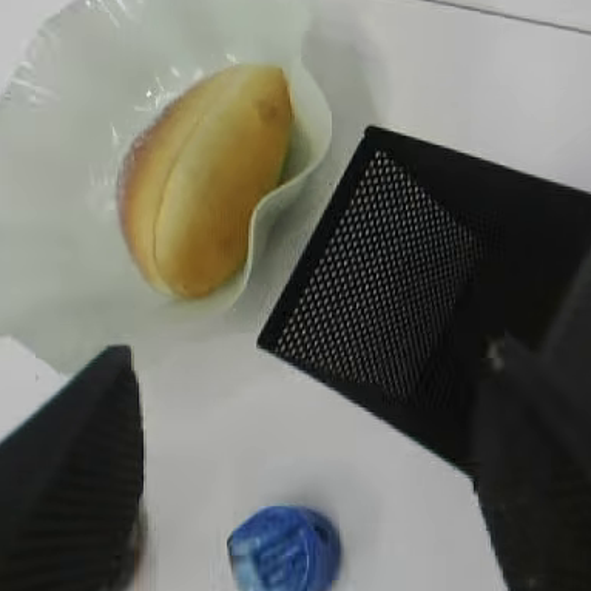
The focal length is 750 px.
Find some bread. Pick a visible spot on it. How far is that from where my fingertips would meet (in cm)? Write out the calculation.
Where the fingertips would meet: pixel (303, 365), depth: about 12.1 cm
Bread: pixel (201, 181), depth: about 30.3 cm
Ahead = object depth - fingertip depth = 30.3 - 12.1 = 18.2 cm
Right of the fingertips: about -4.3 cm
Down from the fingertips: about -3.6 cm
Straight-line distance = sqrt(ahead^2 + right^2 + down^2) = sqrt(18.2^2 + (-4.3)^2 + (-3.6)^2) = 19.0 cm
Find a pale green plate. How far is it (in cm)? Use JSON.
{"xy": [47, 219], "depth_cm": 40.8}
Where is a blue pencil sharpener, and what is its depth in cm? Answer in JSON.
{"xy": [284, 553], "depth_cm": 27.8}
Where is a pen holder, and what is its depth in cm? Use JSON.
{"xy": [431, 283], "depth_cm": 26.4}
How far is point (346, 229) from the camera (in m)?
0.219
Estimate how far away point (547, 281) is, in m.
0.271
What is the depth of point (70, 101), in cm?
42.0
